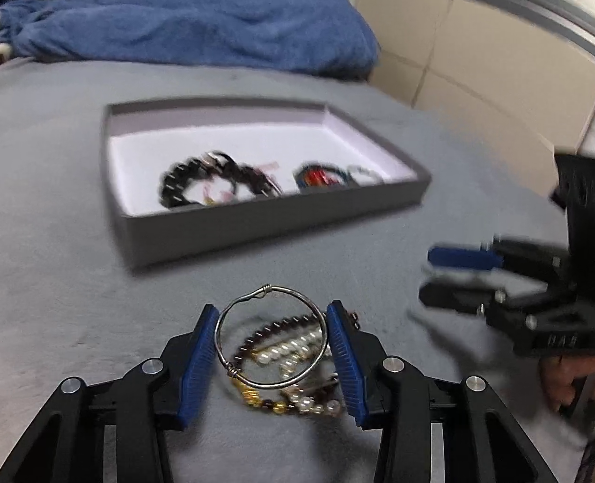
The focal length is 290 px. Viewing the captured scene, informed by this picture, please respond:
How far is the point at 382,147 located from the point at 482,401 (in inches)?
12.53

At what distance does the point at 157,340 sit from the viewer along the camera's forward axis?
0.381ft

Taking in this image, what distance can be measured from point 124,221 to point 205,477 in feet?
0.385

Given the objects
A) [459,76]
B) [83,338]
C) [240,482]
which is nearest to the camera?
[240,482]

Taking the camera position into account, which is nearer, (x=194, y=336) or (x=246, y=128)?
(x=194, y=336)

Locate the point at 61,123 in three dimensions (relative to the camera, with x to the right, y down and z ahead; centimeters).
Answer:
(-28.1, -14.4, 23.8)

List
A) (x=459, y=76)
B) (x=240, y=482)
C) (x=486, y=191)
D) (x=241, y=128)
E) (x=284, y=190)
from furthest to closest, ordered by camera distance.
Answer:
(x=459, y=76), (x=486, y=191), (x=241, y=128), (x=284, y=190), (x=240, y=482)

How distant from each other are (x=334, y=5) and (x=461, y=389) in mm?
1190

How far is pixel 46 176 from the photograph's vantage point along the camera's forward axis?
0.552 feet

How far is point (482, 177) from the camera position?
501 mm

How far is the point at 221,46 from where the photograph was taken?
2.345 feet

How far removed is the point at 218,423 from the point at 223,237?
100 millimetres

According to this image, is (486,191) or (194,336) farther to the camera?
(486,191)

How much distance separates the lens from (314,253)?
0.191m

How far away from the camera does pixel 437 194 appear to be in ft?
1.125

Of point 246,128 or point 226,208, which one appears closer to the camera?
point 226,208

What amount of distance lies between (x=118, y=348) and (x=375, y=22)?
6.654ft

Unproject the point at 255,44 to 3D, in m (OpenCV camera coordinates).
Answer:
(-0.121, -0.632, 0.760)

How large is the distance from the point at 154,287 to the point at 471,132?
58.02 inches

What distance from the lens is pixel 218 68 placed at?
0.643m

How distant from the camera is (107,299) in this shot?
12.0 centimetres

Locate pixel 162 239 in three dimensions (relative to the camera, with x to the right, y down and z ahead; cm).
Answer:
(-6.8, -0.1, 13.5)

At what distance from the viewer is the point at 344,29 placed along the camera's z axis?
80.7 centimetres
